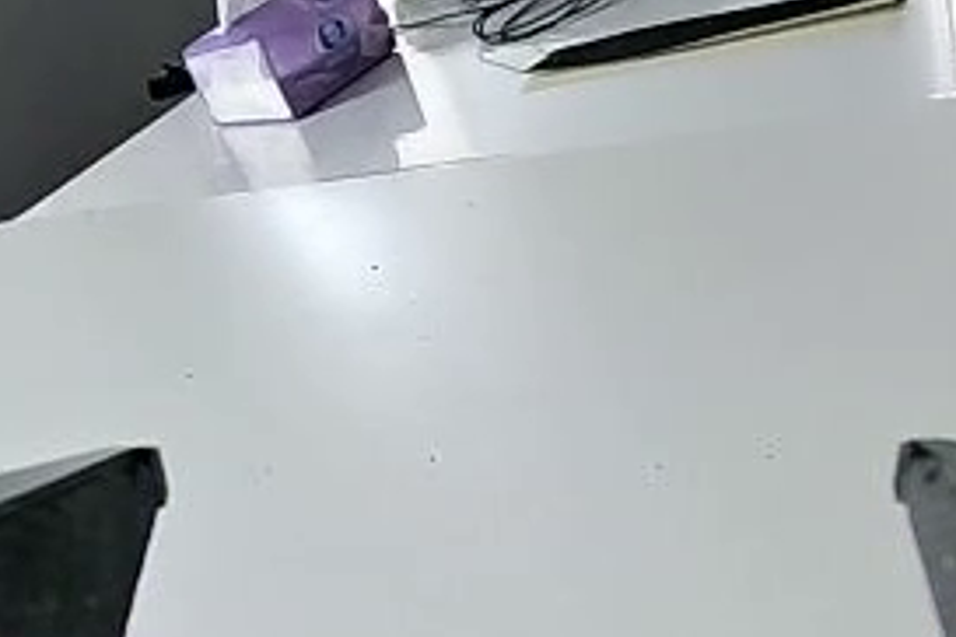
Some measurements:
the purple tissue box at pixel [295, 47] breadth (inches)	3
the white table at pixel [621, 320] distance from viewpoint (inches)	15
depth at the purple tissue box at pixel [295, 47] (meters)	0.73
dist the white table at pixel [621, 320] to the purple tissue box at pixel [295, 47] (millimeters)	456
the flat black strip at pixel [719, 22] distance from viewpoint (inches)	23
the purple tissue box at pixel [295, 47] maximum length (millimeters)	145
